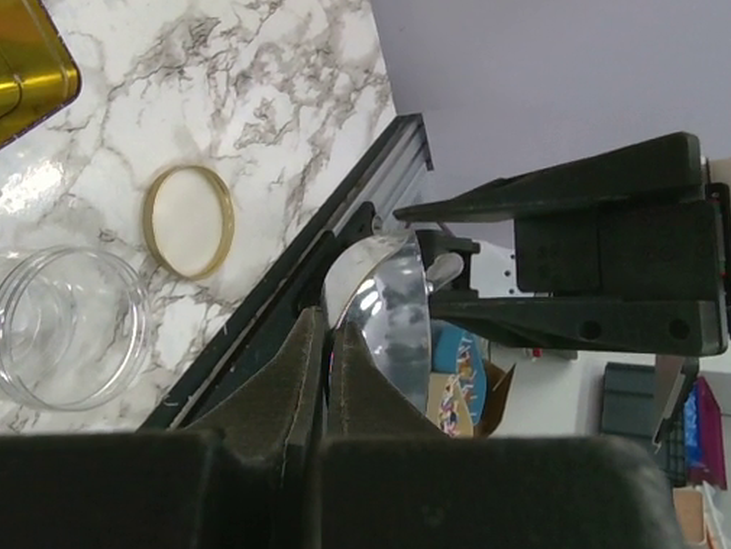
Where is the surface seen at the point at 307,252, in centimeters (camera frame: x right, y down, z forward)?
(-6.0, -2.3, 58.4)

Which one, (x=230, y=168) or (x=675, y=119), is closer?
(x=230, y=168)

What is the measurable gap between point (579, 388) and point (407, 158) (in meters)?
2.294

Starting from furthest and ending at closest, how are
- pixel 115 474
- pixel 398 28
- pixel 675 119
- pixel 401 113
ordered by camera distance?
pixel 401 113 > pixel 398 28 > pixel 675 119 > pixel 115 474

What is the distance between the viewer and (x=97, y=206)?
0.353 m

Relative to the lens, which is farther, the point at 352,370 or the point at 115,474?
the point at 352,370

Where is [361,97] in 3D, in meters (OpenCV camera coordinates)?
(-0.005, -0.211, 0.670)

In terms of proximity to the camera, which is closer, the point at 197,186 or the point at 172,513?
the point at 172,513

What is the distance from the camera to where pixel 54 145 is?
1.064 ft

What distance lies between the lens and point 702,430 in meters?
2.493

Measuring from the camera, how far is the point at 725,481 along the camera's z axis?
7.816 ft

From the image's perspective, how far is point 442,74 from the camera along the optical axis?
0.764 metres

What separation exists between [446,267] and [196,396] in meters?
0.251

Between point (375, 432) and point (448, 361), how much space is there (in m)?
0.826

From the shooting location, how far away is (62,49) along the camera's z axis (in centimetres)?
26.8

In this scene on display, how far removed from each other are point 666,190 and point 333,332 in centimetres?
15.8

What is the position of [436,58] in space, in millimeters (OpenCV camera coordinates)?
(95, -290, 752)

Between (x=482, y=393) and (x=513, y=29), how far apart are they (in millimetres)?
633

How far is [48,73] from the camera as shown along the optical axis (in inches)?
11.00

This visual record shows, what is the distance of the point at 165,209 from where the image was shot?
40.3cm

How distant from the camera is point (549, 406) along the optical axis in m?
2.707

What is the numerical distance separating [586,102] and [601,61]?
5.4cm

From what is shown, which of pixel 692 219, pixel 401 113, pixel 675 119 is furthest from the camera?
pixel 401 113
